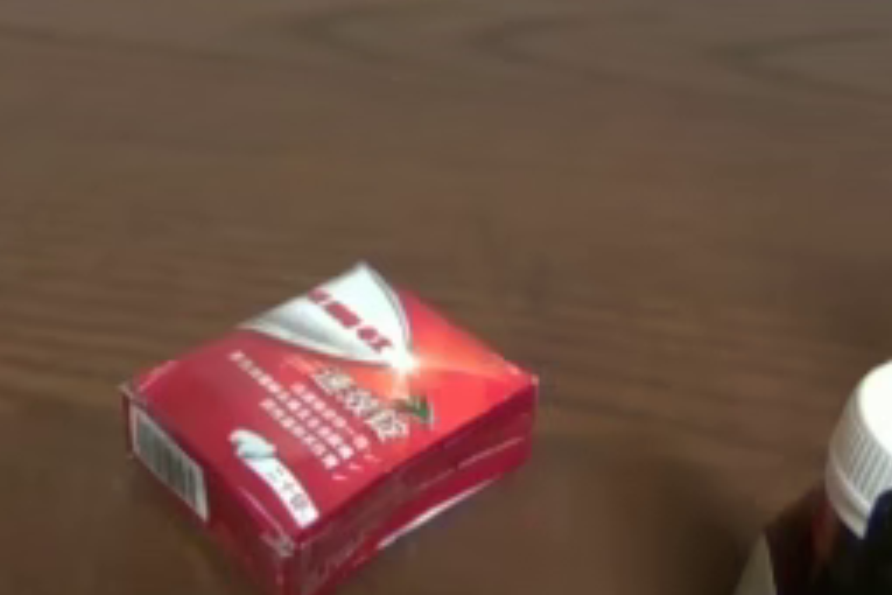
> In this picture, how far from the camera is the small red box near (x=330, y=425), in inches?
11.0 inches
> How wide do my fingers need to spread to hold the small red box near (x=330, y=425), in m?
0.085 metres
